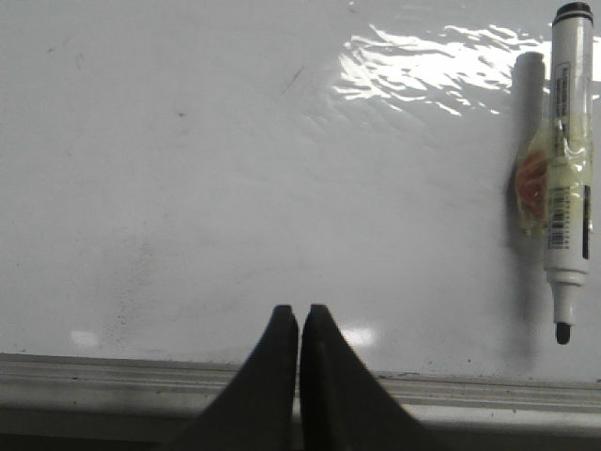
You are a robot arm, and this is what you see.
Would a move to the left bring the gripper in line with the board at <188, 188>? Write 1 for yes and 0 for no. 1
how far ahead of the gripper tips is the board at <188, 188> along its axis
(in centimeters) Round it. 10 centimeters.
